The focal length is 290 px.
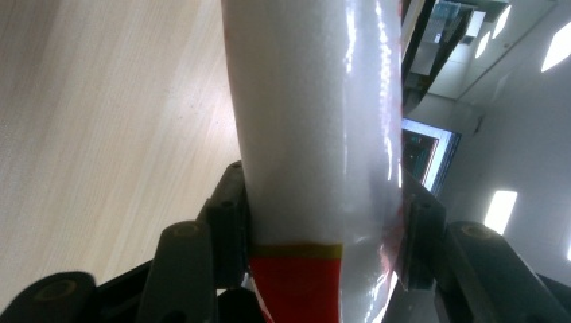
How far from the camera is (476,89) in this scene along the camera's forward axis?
4.101 meters

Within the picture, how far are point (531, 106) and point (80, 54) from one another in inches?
167.65

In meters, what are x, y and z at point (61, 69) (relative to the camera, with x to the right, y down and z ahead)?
(-0.118, -0.048, 0.153)

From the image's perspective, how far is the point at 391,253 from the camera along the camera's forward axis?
0.267 feet

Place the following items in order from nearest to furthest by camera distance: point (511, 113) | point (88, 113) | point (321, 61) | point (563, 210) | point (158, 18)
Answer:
point (321, 61) → point (88, 113) → point (158, 18) → point (563, 210) → point (511, 113)

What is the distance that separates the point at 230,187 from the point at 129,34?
152mm

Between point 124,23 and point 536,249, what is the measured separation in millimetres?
3616

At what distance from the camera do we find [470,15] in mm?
3624

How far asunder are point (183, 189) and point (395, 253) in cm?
25.7

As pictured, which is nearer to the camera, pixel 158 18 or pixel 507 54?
pixel 158 18

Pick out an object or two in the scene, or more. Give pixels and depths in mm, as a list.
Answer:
- bag (317,127): 71 mm

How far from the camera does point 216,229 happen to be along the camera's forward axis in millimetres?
76

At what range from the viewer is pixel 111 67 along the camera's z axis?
0.179 m

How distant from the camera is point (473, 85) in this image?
13.473ft

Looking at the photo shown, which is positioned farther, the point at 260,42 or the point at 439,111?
the point at 439,111

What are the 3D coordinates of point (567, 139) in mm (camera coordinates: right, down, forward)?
(2641, -207, 2721)

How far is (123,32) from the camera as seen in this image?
6.97 inches

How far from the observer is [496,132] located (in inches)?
144.61
